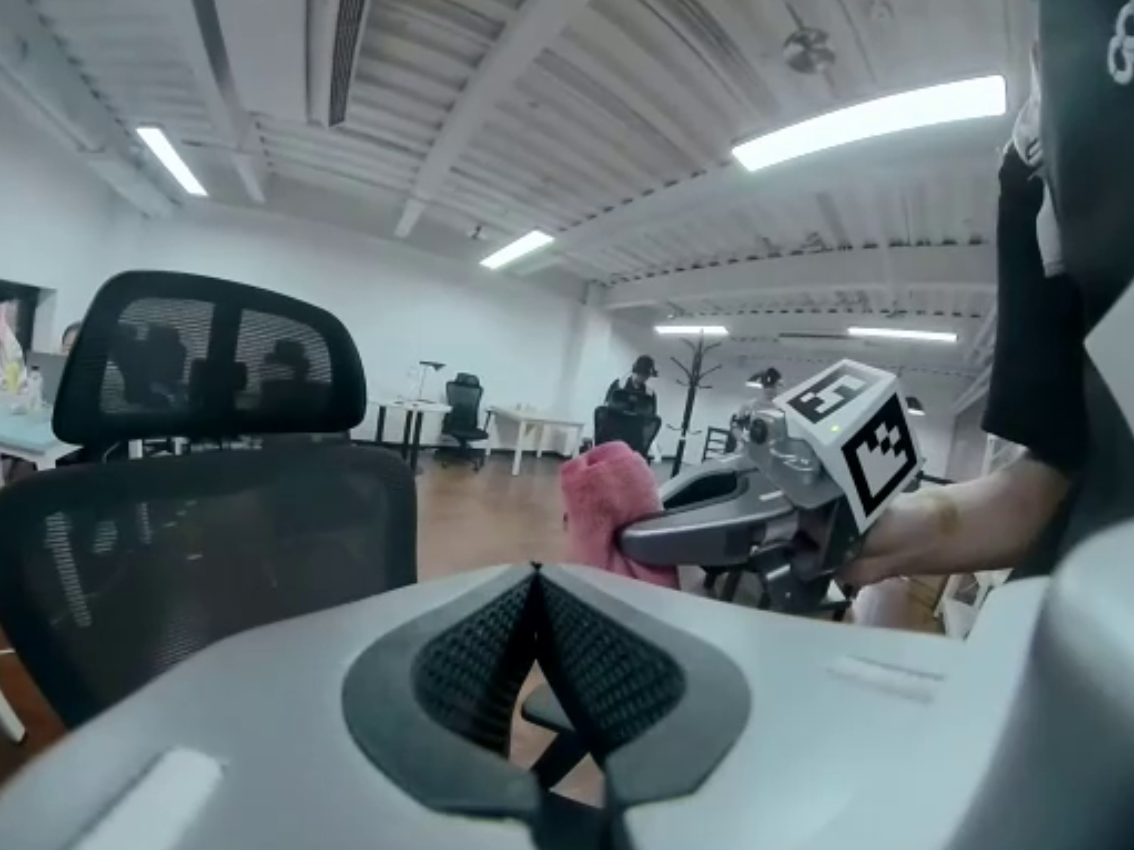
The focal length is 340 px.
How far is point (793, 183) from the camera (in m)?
1.446
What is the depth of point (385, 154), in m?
2.322
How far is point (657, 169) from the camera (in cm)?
204.4
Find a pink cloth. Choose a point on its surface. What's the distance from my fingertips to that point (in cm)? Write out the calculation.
Where the fingertips would meet: pixel (553, 563), depth ≈ 11.0 cm
Pink cloth: pixel (606, 487), depth ≈ 20.1 cm
Forward = object depth - fingertip depth = 20.1 - 11.0 = 9.1 cm
Right of the fingertips ≈ 3.9 cm
Down from the fingertips ≈ -0.5 cm
Total distance = √(forward² + right² + down²) = √(9.1² + 3.9² + (-0.5)²) = 9.9 cm
